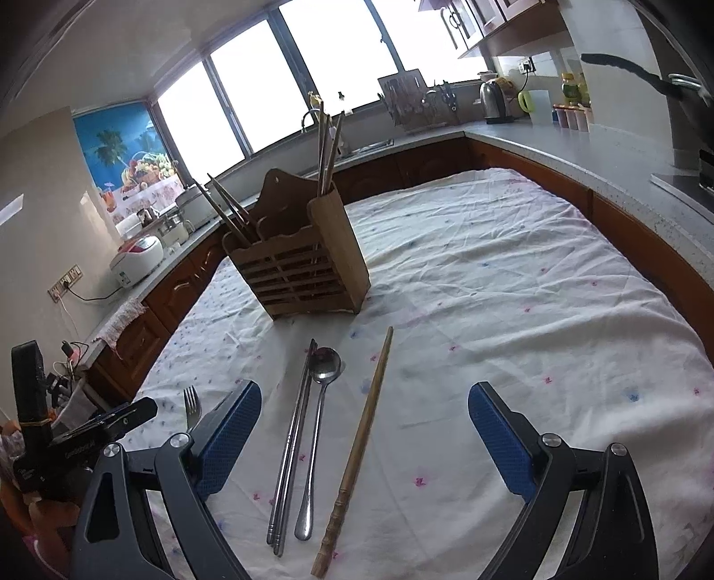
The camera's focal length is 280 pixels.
<question>distance camera the spoon at (319, 423)
Write numbers in words.</question>
<answer>twenty-two centimetres</answer>
<question>what is distance of the wooden chopstick at (357, 451) to the camera
Write numbers in words.</question>
<answer>eighteen centimetres</answer>
<question>What's the camera's distance to the holder at (339, 256)? Write numbers in words.</question>
<answer>twenty-nine centimetres</answer>
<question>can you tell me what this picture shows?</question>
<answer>a gripper with blue pads reaches over a kitchen table covered in a floral cloth, with utensils and a wooden holder on it and counters and windows behind.</answer>
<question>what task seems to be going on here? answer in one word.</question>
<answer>sorting</answer>
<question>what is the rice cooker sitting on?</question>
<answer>it's sitting on the kitchen counter on the left.</answer>
